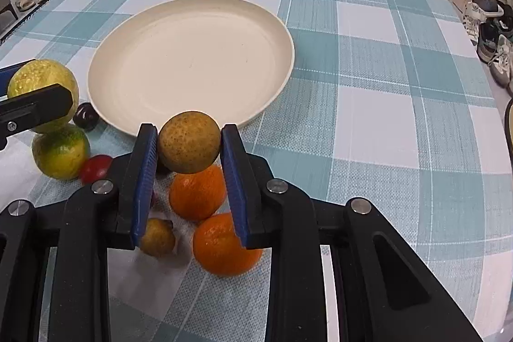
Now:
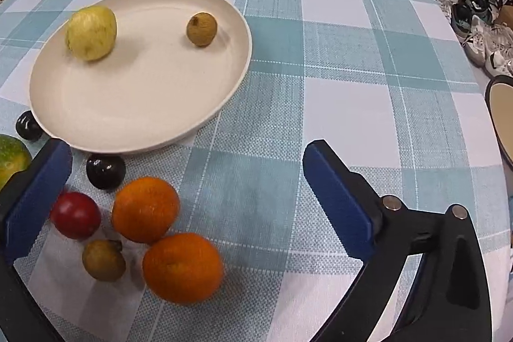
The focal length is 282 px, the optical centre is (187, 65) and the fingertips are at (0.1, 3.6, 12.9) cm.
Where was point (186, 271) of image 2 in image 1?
[232, 245]
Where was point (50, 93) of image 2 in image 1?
[107, 86]
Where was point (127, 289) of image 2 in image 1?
[172, 264]
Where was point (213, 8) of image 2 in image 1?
[259, 19]
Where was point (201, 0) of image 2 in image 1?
[247, 11]
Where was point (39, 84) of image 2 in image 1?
[97, 78]
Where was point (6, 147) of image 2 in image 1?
[68, 133]
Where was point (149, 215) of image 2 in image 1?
[204, 194]
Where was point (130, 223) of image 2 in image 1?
[187, 200]
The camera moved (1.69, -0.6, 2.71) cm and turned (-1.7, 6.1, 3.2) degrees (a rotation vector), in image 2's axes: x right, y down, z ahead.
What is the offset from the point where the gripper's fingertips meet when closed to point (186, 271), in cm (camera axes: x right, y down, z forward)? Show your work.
Same point in image 1: (232, 245)
Lens distortion: too large to triangulate
Depth by eye ≈ 10.6 cm
Right of the camera ≈ 0.0 cm
Down from the camera ≈ 9.6 cm
Offset = (right, down, depth) - fingertips = (0.0, 9.6, 10.6) - (0.1, 3.6, 12.9) = (-0.1, 6.0, -2.3) cm
Between the fingers? no
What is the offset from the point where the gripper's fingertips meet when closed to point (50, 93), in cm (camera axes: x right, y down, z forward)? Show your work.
Same point in image 1: (107, 86)
Lens distortion: too large to triangulate
Depth by eye ≈ 22.9 cm
Right of the camera ≈ -12.3 cm
Down from the camera ≈ 2.4 cm
Offset = (right, down, depth) - fingertips = (-12.3, 2.4, 22.9) - (0.1, 3.6, 12.9) = (-12.4, -1.2, 10.0) cm
Between the fingers? no
